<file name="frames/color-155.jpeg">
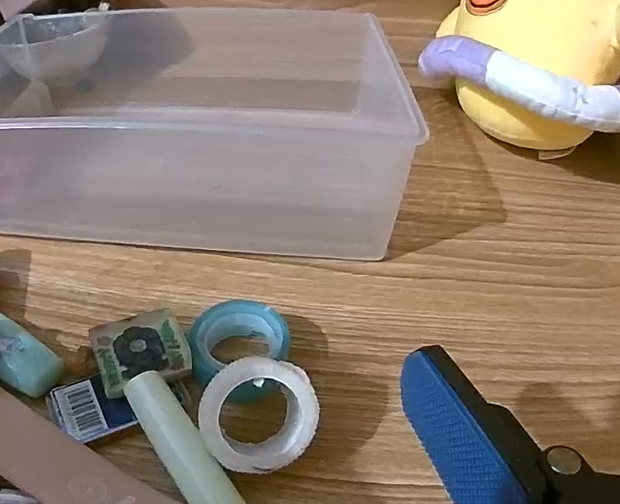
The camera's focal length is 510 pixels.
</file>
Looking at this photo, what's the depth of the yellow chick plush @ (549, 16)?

About 10.0 inches.

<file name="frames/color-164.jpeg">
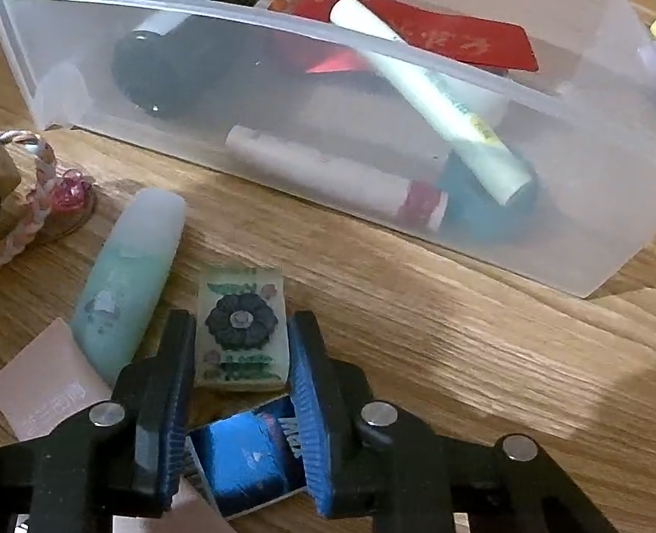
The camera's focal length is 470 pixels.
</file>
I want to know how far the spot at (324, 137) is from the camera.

About 5.6 inches.

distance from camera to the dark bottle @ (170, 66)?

About 5.2 inches.

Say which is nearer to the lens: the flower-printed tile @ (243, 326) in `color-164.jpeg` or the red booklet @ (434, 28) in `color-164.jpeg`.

The flower-printed tile.

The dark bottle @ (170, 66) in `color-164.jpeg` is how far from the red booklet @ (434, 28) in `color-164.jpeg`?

About 5.3 inches.

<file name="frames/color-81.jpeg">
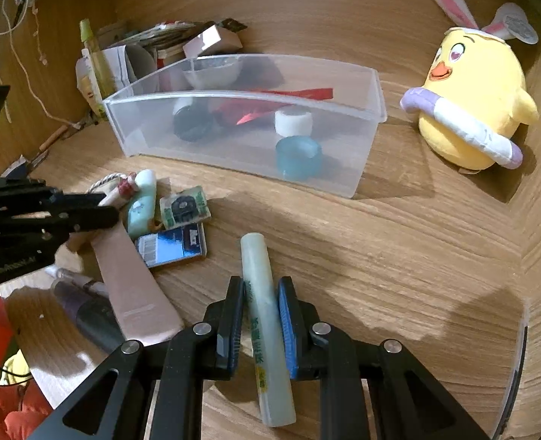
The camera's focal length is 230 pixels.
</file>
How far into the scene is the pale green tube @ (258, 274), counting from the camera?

About 4.6 inches.

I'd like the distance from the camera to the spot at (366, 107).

About 9.6 inches.

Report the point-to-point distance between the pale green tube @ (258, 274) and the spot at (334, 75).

About 9.6 inches.

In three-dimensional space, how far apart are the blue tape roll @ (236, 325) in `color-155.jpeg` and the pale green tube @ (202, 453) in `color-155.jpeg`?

About 2.5 inches.

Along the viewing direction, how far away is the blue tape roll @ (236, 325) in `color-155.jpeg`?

About 8.2 inches.

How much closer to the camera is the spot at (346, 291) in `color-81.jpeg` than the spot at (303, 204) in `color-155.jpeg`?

3.9 inches.

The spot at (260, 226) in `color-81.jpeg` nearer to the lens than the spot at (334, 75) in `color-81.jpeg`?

Yes.

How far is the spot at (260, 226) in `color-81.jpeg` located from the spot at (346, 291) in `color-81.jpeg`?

About 2.8 inches.

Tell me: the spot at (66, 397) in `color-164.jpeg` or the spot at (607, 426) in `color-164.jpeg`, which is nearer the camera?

The spot at (66, 397) in `color-164.jpeg`.

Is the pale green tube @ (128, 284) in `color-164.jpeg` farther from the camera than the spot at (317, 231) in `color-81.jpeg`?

No.

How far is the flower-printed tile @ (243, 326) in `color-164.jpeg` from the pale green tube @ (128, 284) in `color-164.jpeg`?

About 1.5 inches.

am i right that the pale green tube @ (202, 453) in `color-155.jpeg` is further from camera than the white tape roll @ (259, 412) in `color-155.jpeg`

No.

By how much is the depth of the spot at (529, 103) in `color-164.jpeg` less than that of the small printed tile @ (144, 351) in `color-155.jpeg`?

3.0 inches.

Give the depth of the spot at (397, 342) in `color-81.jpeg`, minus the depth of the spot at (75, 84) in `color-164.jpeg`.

-3.4 inches.

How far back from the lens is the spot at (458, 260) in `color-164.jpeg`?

About 6.6 inches.

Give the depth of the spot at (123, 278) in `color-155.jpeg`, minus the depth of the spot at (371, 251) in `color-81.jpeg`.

3.4 inches.

